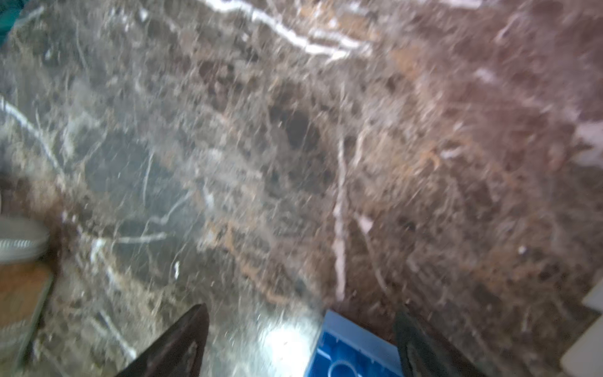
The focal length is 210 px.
Question: How far from the tips of my gripper is the on-edge blue lego (centimeters)? Leave out the unit.
Answer: 2.9

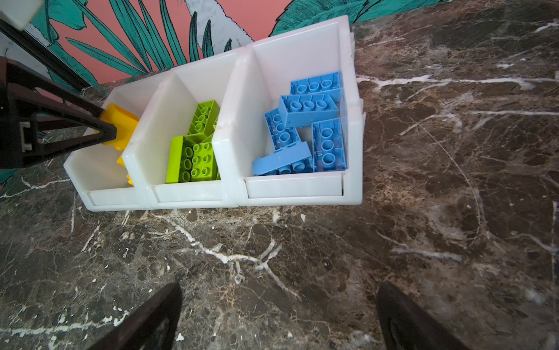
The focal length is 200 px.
Question: How far from the tips of my gripper is the small blue brick near 284,135 (centimeters)? Leave out the unit.
Answer: 17.0

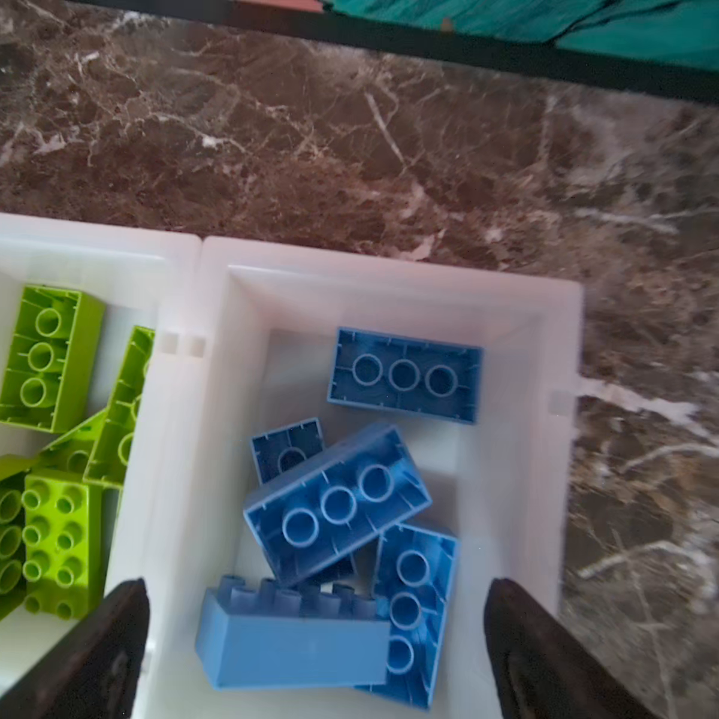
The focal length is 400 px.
Question: How far from the tips of my gripper is the blue brick near 316,513 (centimeters)? Leave out the unit.
Answer: 6.2

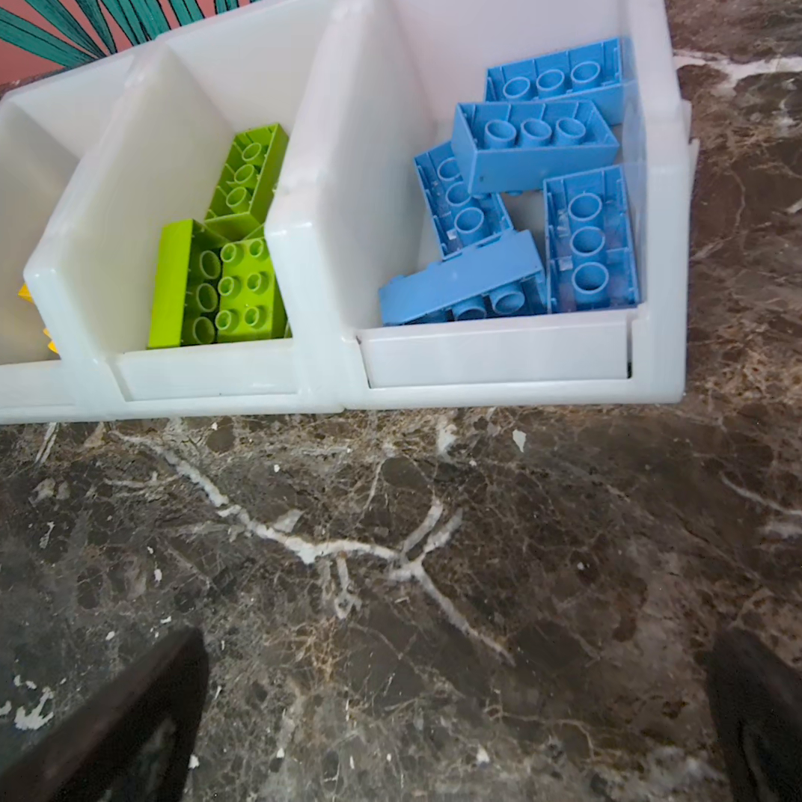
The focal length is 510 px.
Question: How far from the tips of my gripper is the on-edge blue lego near 590,236 (centimeters)? Leave out the unit.
Answer: 15.0

